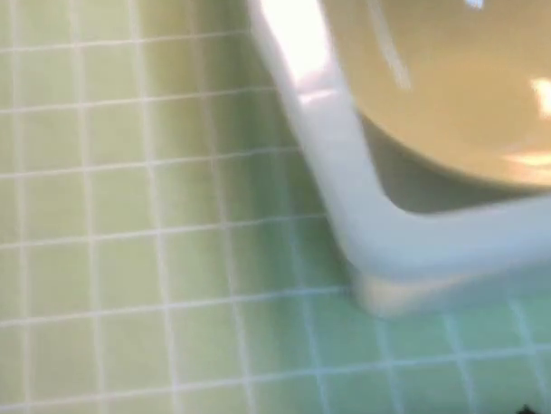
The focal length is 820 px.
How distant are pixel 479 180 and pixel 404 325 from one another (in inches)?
3.64

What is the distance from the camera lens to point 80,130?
1.703 ft

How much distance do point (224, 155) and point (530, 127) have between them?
192mm

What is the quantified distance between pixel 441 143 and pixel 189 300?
18.3cm

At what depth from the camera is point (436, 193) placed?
50.3 cm

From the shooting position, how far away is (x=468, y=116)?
530 millimetres

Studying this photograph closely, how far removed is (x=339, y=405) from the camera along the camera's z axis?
0.437 m

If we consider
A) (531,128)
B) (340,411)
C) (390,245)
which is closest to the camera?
(390,245)

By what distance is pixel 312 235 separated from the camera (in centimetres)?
48.9

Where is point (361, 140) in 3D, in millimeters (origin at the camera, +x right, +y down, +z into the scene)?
(37, -28, 354)

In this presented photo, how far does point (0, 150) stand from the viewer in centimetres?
50.9

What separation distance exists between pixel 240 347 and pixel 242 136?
0.467 ft

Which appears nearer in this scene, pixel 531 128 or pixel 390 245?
pixel 390 245

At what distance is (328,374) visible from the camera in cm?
44.6

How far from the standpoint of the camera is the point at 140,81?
1.775 ft

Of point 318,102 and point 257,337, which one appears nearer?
point 318,102

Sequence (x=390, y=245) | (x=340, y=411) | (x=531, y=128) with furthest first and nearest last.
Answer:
(x=531, y=128), (x=340, y=411), (x=390, y=245)

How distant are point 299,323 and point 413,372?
69 mm

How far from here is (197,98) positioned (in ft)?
1.762

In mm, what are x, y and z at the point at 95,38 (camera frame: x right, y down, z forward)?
(-121, -113, 558)

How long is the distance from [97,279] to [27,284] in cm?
4.0

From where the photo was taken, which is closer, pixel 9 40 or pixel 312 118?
pixel 312 118

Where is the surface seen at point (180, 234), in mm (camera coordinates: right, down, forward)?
(-57, 16, 486)
